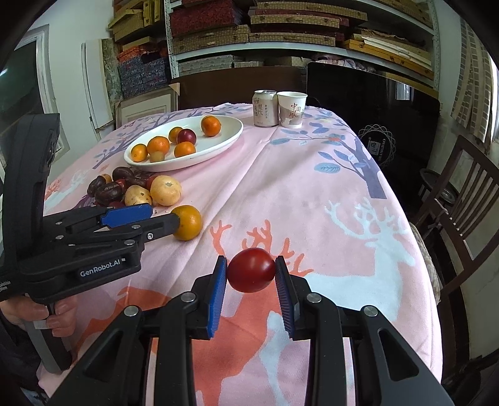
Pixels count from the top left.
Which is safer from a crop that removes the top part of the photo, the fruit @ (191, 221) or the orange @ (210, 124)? the fruit
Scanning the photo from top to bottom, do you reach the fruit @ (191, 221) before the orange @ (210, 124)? no
